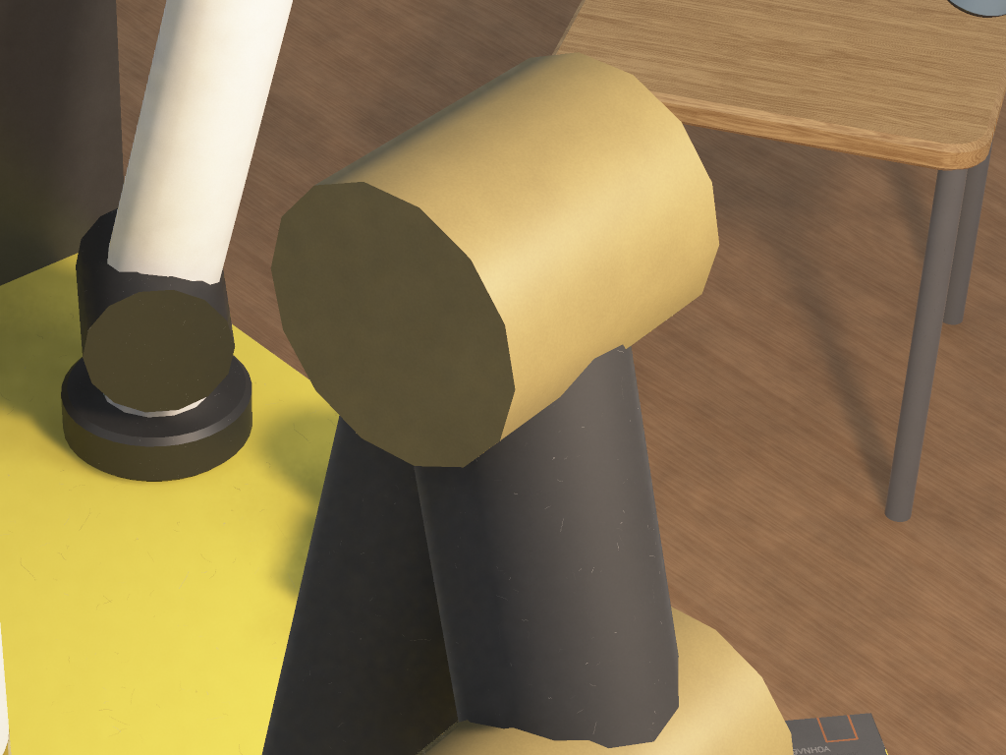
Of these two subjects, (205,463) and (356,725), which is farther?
(205,463)

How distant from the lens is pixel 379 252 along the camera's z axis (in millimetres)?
812

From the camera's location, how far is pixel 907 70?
2.811m

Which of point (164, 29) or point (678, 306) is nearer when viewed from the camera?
point (678, 306)

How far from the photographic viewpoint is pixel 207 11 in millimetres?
1634

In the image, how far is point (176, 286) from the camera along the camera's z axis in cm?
172.5

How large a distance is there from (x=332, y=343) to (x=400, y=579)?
0.098 meters

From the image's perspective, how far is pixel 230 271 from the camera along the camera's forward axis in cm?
329.2

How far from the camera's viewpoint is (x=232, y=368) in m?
1.839

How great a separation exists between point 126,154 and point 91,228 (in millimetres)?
1709

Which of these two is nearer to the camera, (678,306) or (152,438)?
(678,306)

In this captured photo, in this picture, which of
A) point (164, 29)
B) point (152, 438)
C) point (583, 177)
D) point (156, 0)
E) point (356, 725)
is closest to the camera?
point (583, 177)

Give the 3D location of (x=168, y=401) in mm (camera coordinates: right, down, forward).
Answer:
(-209, 15, 1769)

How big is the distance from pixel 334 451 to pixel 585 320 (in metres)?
0.127

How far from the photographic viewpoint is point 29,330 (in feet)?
6.310

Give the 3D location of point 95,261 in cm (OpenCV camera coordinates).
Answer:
(-25.4, -7.2, 177.0)

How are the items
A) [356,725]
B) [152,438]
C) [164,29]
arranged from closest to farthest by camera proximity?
[356,725]
[164,29]
[152,438]

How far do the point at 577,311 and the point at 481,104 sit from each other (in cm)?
7.3

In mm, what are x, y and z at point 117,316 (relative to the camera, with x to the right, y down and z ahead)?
(-235, -37, 1725)

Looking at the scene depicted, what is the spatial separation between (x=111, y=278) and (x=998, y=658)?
1331 millimetres

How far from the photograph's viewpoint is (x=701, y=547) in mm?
2921

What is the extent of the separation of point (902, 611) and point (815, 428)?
1.013 feet

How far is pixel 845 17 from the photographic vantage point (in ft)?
9.495
